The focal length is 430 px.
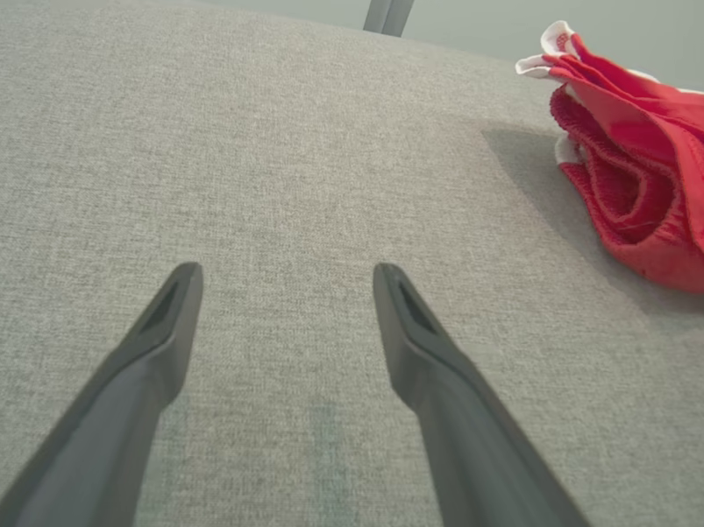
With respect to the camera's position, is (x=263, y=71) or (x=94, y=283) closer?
(x=94, y=283)

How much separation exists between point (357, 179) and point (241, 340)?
0.346 ft

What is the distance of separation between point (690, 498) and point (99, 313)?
0.218 metres

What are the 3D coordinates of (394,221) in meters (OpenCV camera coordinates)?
(0.019, -0.020, 0.202)

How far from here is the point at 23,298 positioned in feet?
0.417

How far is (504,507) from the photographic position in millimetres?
63

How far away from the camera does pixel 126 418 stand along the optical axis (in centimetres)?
6.3

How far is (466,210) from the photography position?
22.2 centimetres

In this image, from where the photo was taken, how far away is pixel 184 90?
225 mm

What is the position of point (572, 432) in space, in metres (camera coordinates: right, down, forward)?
(0.078, 0.061, 0.167)

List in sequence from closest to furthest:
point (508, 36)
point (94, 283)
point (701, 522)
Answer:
point (94, 283)
point (701, 522)
point (508, 36)

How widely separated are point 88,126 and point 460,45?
703 millimetres

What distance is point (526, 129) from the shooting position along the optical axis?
30.3cm

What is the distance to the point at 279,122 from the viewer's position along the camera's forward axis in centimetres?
22.7

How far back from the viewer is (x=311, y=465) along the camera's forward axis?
13.1 cm

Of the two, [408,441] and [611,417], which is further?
[611,417]

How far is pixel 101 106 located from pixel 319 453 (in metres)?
0.192

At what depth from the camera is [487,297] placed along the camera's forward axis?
191 millimetres

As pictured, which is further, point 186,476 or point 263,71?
point 263,71

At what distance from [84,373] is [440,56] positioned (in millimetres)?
369

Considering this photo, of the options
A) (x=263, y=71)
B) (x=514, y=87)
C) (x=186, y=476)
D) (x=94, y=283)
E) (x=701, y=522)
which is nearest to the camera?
(x=186, y=476)

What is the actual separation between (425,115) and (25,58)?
9.41 inches

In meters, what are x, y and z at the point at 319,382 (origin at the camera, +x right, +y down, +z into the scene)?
(-0.011, 0.040, 0.146)
